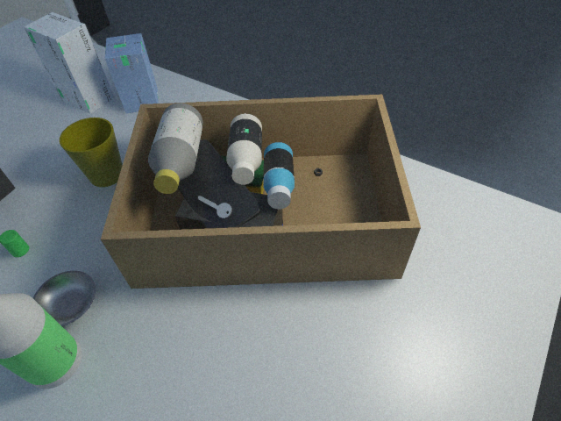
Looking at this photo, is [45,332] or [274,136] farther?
[274,136]

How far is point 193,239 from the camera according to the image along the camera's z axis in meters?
0.51

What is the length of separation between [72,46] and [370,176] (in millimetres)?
574

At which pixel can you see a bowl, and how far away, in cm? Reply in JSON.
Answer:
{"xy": [67, 296], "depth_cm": 58.8}

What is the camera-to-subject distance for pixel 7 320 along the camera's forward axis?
0.42 metres

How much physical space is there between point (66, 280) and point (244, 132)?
32.6cm

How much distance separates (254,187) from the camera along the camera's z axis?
676mm

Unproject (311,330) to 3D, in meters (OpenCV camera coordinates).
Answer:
(0.040, 0.155, 0.551)

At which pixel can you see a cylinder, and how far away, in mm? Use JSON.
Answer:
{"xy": [14, 243], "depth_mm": 614}

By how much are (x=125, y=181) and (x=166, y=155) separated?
69 millimetres

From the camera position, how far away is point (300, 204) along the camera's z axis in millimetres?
680

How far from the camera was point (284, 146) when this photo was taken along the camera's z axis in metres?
0.61

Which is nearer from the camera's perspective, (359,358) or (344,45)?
(359,358)

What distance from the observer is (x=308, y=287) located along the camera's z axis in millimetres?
590

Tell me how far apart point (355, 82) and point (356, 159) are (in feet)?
5.74

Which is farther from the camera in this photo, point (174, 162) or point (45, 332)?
point (174, 162)

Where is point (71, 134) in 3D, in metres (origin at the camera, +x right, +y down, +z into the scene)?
(-0.339, -0.123, 0.688)

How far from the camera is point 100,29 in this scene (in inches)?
110.08

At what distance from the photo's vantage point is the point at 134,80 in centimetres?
79.5
